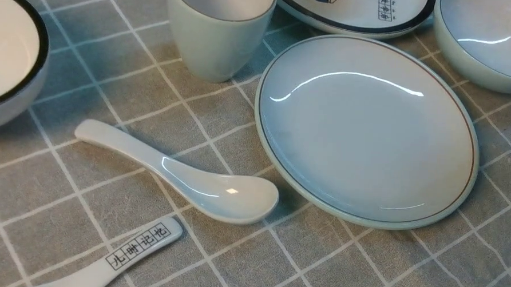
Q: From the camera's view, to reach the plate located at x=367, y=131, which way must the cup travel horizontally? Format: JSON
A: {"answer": "right"}
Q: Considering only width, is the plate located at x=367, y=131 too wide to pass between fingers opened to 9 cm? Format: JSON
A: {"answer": true}
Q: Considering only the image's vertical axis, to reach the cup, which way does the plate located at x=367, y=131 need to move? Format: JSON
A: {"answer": "up"}
